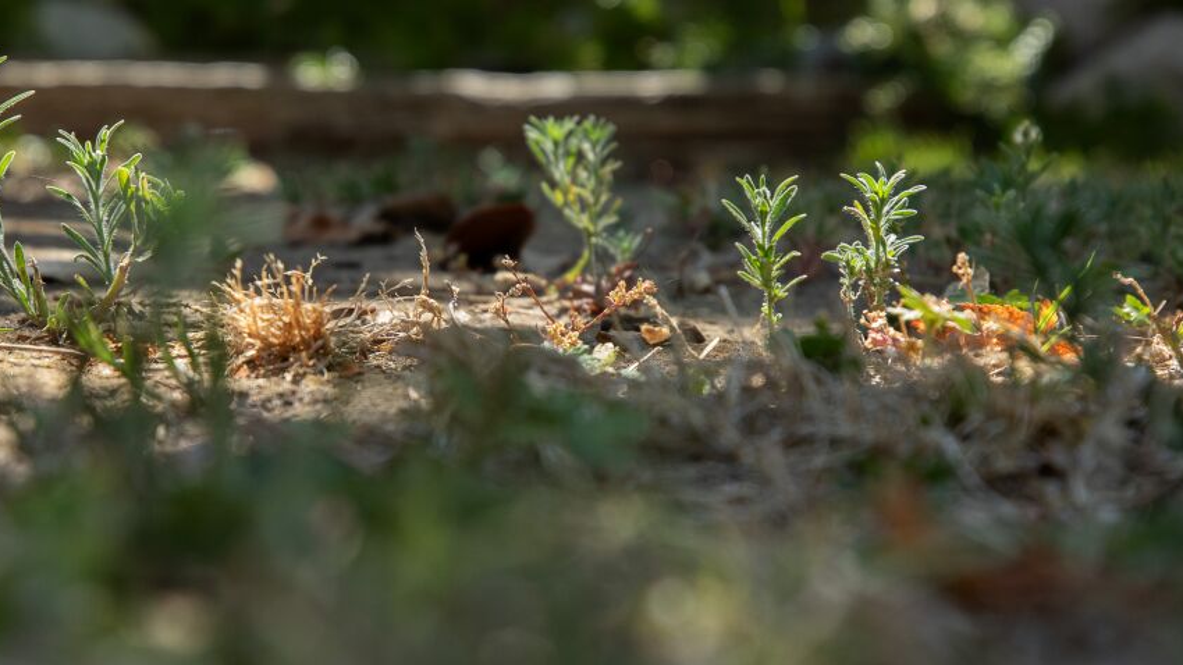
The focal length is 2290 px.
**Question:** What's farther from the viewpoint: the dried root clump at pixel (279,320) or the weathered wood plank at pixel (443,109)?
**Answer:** the weathered wood plank

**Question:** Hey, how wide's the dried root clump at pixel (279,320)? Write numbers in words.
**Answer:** six centimetres

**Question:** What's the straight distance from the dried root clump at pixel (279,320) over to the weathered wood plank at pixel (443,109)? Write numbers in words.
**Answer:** ninety-eight centimetres

